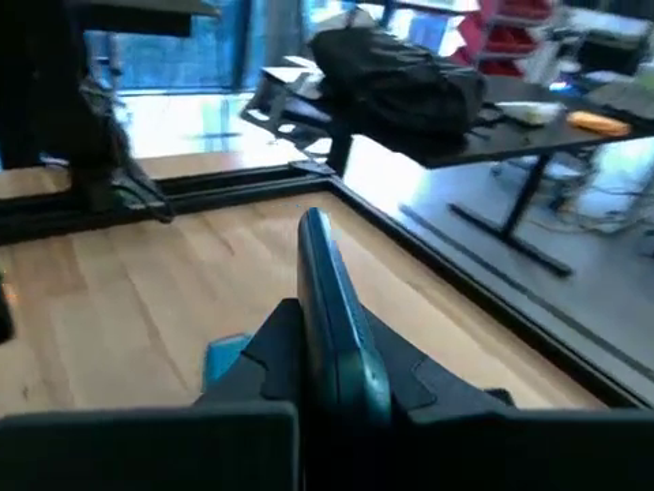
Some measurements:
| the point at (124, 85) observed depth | 10.2 feet. |
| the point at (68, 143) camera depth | 1.5 feet. |
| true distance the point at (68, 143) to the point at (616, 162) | 11.7 feet. |
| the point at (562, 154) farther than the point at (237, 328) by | 9.4 feet. |
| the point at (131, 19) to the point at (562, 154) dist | 10.7 feet. |
